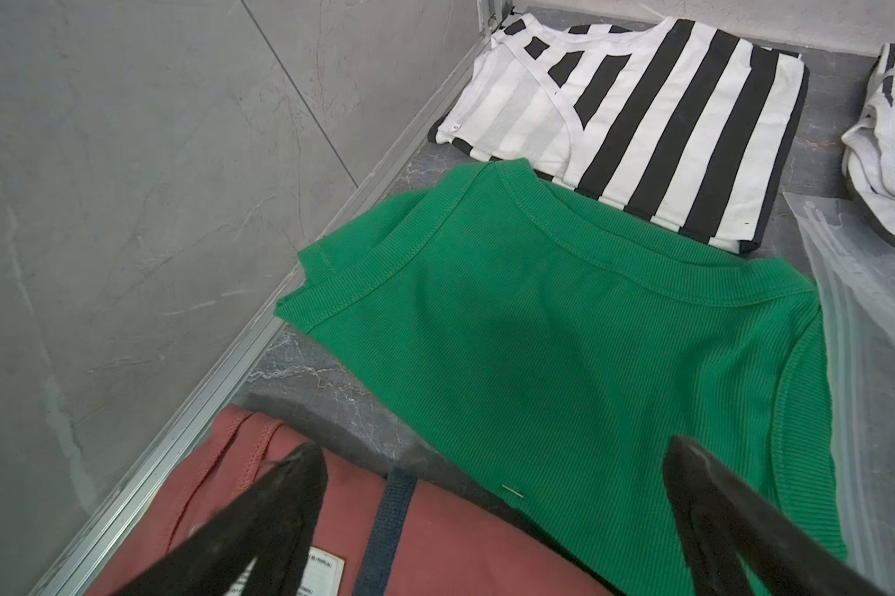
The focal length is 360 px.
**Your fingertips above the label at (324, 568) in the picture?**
Yes.

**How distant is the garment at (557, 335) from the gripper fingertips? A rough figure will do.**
It measures 13 cm.

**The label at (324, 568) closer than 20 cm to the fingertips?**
Yes

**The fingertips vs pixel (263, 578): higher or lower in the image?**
The fingertips are higher in the image.

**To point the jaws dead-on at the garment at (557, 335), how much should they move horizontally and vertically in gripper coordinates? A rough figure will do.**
Move 4 cm to the right and 4 cm down.

